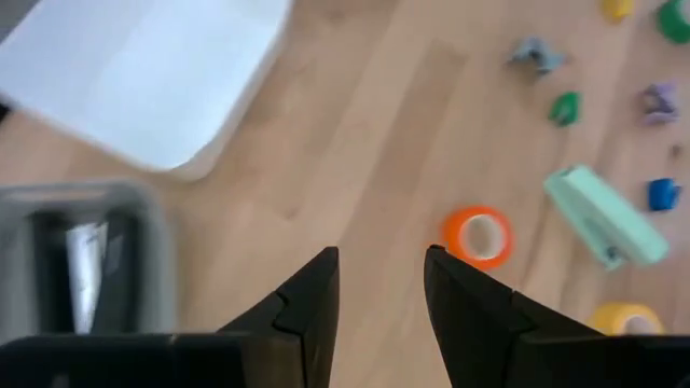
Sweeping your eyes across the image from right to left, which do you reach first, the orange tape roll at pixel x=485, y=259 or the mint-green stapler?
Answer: The mint-green stapler
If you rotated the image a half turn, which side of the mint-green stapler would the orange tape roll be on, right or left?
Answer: Right
